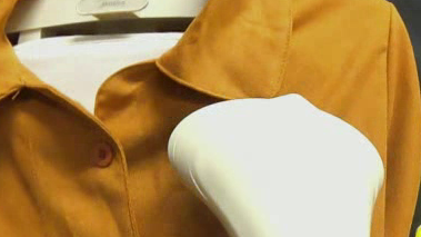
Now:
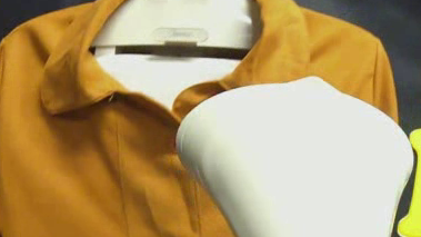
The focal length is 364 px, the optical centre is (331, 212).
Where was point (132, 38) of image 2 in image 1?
[59, 16]
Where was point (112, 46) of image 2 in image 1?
[38, 29]
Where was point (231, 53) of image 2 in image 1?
[181, 25]
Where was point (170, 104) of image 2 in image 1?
[89, 97]
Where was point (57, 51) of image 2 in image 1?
out of view
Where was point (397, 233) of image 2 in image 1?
out of view
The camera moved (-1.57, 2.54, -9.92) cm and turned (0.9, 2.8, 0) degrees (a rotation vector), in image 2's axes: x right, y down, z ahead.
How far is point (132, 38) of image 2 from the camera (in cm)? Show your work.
Match in image 1: (59, 16)
Lens distortion: too large to triangulate
Estimated depth ≈ 24.1 cm
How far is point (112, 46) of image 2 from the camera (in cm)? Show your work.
Match in image 1: (38, 29)
Lens distortion: too large to triangulate
Estimated depth ≈ 23.6 cm
